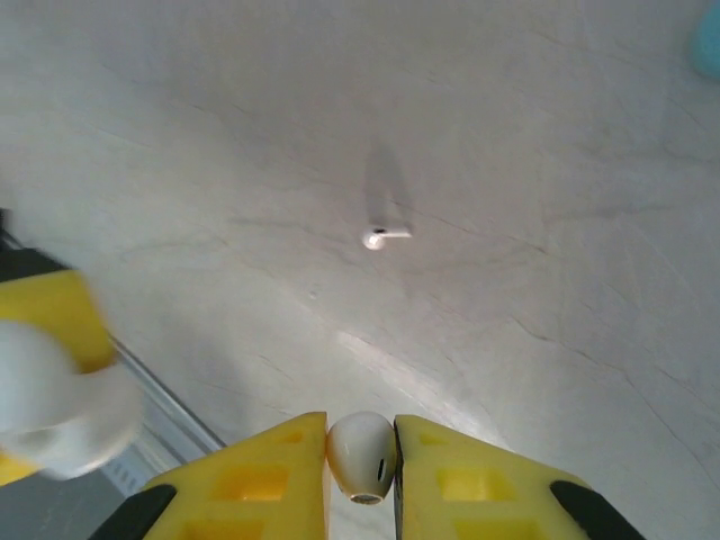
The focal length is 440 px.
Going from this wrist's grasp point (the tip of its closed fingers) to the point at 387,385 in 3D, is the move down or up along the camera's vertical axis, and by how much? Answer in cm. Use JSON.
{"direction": "down", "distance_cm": 4.6}

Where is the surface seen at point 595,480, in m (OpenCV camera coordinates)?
(0.147, 0.128, 0.268)

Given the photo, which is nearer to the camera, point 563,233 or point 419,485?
point 419,485

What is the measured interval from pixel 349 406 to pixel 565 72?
26.1cm

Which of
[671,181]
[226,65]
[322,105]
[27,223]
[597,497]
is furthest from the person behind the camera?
[27,223]

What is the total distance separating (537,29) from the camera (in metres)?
0.26

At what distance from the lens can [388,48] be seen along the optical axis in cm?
29.1

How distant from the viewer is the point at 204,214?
14.31 inches

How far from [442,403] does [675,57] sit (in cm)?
24.0

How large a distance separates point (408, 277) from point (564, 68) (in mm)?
155

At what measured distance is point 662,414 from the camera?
0.821 feet

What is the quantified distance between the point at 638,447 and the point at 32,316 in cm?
30.4

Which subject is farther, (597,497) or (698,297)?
(698,297)

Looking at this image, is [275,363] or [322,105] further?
[275,363]

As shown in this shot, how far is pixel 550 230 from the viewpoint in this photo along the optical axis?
0.26 meters

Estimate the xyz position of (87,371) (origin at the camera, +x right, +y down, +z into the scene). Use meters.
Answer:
(-0.083, 0.031, 0.135)

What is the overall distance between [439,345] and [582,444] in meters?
0.10

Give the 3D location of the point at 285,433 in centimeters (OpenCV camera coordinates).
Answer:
(-1.3, 3.0, 8.1)

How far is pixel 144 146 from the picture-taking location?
0.38m

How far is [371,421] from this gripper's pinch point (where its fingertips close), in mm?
12

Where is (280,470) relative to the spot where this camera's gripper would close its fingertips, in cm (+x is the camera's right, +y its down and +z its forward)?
(-1.3, -0.4, -2.3)

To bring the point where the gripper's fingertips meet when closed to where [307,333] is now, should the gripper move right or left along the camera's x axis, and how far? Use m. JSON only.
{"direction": "left", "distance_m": 0.037}

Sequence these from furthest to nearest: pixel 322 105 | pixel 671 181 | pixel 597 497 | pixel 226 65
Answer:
pixel 226 65 > pixel 322 105 > pixel 671 181 > pixel 597 497

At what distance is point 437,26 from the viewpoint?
277 millimetres

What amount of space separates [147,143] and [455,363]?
0.31m

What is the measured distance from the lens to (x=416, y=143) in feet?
0.95

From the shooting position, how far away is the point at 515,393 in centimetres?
28.1
